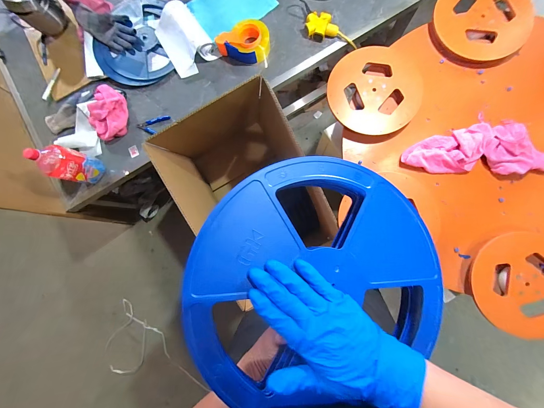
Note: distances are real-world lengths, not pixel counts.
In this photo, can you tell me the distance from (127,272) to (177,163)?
945 millimetres

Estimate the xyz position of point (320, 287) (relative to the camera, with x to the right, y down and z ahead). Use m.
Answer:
(0.054, 0.095, 0.263)

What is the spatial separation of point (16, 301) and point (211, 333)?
66.20 inches

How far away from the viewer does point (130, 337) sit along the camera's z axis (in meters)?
1.307

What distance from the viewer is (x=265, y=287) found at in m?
0.252

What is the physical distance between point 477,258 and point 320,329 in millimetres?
682

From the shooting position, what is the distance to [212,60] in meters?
0.848

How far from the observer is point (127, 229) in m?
1.312

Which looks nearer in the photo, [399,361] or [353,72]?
[399,361]

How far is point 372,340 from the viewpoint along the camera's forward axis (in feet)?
0.781

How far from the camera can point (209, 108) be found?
62.1cm

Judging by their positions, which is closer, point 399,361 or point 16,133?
point 399,361

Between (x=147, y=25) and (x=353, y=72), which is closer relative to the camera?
(x=353, y=72)

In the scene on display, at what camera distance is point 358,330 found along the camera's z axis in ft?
0.791

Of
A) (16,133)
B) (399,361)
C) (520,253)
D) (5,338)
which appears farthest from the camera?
(5,338)

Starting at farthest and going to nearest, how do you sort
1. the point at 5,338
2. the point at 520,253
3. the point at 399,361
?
the point at 5,338 → the point at 520,253 → the point at 399,361

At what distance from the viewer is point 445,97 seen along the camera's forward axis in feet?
2.331

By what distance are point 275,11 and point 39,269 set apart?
1.744m

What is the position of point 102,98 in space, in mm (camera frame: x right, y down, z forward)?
(-574, -357, 788)

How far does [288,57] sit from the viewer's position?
32.00 inches

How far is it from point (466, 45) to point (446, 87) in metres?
0.144

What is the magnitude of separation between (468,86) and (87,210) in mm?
1406

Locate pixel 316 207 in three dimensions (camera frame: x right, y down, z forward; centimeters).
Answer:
(16.6, 1.4, 86.0)
